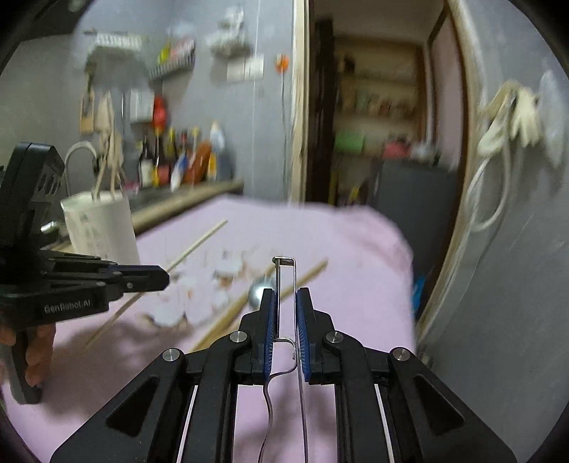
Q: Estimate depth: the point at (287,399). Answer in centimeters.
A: Estimated at 13.3 cm.
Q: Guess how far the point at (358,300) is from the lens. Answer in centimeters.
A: I'd say 23.7 cm.
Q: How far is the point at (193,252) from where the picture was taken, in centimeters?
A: 34.1 cm from the camera.
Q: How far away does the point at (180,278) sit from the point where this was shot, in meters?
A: Somewhere near 0.271 m.
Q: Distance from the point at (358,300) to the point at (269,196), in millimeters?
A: Best guess: 718 mm.
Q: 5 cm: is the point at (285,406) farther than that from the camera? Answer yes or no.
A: Yes.
